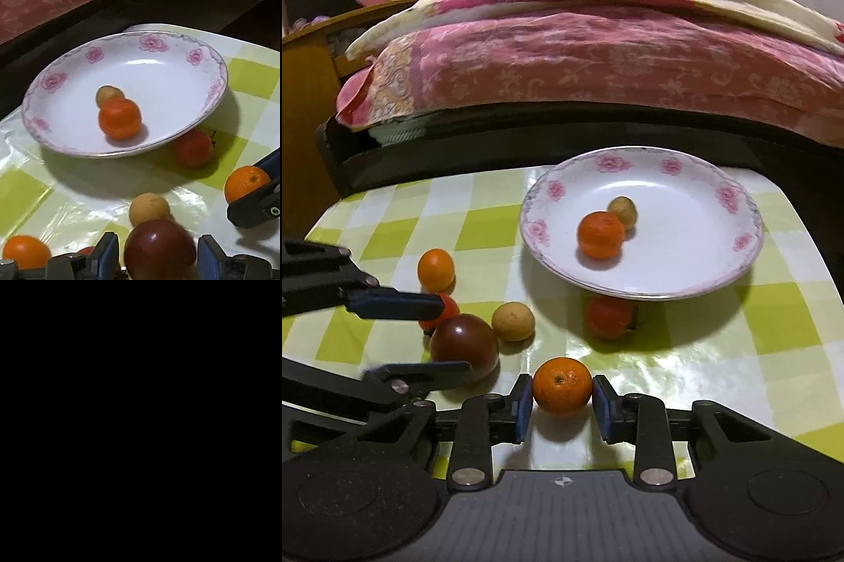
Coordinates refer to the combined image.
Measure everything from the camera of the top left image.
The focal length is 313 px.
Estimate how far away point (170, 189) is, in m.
0.223
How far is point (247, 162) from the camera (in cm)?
22.9
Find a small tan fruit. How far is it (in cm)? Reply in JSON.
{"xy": [109, 94], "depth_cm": 25.8}
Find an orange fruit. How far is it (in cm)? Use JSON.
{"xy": [26, 250], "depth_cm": 17.3}
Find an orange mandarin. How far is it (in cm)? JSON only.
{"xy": [119, 119], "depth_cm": 23.6}
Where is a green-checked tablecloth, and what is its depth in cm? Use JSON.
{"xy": [9, 200], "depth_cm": 23.2}
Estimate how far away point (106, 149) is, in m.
0.244
